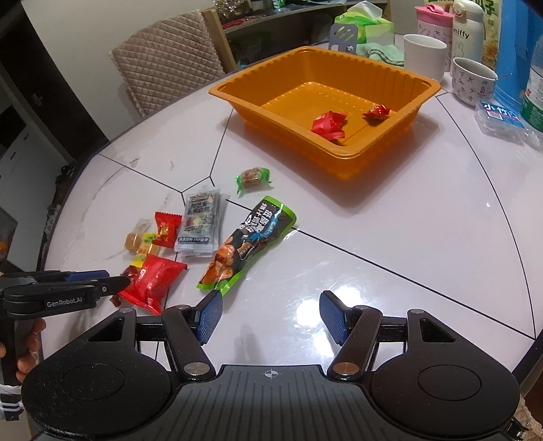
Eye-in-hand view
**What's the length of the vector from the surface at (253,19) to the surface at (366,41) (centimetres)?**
Around 59.0 cm

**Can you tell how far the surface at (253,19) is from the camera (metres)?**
Around 0.740 m

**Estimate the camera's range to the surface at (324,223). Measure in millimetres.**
Around 249 mm

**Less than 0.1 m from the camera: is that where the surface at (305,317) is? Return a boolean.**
False

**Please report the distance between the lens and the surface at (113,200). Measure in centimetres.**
Around 37.2 cm

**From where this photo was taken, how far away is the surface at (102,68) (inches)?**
Around 34.5 in

